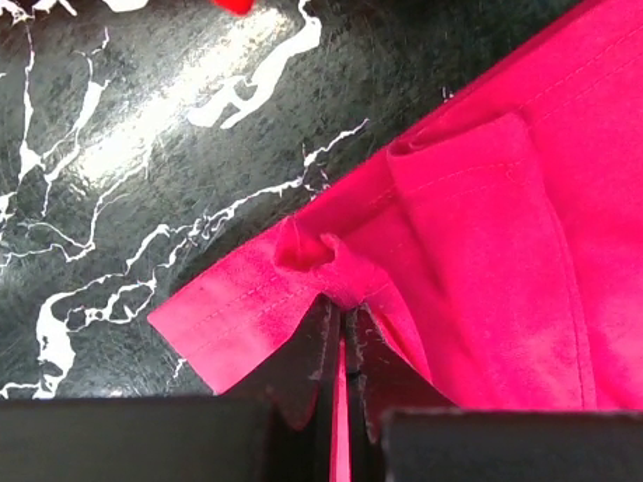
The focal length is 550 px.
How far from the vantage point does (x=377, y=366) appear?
0.096 meters

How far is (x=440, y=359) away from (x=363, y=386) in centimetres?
10.9

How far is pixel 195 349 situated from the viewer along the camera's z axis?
0.658 ft

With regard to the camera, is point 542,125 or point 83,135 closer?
point 542,125

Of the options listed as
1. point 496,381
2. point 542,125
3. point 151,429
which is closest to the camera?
point 151,429

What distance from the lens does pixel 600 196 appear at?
167 mm

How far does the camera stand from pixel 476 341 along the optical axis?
0.182 metres

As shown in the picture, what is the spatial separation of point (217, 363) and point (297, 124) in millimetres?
90

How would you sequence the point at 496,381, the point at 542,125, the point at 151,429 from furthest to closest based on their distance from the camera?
the point at 496,381 → the point at 542,125 → the point at 151,429

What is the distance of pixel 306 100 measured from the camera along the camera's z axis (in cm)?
17.4

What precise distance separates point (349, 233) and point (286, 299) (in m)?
0.031

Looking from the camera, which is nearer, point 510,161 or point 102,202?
point 510,161

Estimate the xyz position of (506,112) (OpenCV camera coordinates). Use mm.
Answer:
(56, -39, 164)

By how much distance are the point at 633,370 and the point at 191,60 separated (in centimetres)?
18.1

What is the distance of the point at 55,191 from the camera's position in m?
0.195

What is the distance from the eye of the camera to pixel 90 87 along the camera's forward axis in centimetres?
18.3

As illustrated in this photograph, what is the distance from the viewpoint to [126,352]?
0.694 feet

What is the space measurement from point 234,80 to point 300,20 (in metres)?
0.028

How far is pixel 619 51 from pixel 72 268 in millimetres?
197

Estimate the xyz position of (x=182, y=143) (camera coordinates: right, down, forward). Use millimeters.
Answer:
(-46, -32, 184)

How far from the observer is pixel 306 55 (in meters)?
0.170

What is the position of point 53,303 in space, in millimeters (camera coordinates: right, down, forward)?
(-100, 24, 209)
